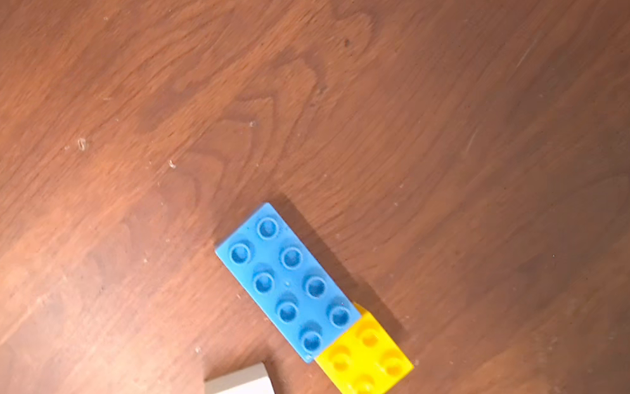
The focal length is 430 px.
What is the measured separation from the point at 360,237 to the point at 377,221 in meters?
0.011

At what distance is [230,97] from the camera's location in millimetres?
202

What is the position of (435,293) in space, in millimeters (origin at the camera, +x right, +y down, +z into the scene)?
(54, 44, 228)

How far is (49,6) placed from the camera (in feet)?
0.586

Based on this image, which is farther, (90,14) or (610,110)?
(610,110)

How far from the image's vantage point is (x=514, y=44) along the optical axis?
0.778ft

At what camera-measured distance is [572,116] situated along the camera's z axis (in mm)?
245

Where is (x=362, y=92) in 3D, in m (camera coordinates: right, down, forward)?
(0.018, -0.044, 0.219)

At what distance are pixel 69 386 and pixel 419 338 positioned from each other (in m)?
0.174

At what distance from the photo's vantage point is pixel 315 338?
0.192 meters

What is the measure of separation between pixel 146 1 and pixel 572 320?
246mm

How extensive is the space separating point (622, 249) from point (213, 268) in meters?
0.193

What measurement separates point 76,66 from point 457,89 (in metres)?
0.177

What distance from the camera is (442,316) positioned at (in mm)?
229

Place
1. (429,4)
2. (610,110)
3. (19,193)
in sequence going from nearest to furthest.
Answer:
(19,193) → (429,4) → (610,110)

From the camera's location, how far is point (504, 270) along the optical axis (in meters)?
0.237

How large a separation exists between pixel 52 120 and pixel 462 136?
19.2cm

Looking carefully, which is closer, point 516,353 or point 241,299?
point 241,299

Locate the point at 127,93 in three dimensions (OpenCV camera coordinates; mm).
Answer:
(-87, -46, 188)

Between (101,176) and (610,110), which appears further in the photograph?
(610,110)

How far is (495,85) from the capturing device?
235 millimetres

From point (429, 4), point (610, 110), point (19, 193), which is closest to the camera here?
point (19, 193)

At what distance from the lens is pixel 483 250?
234 mm
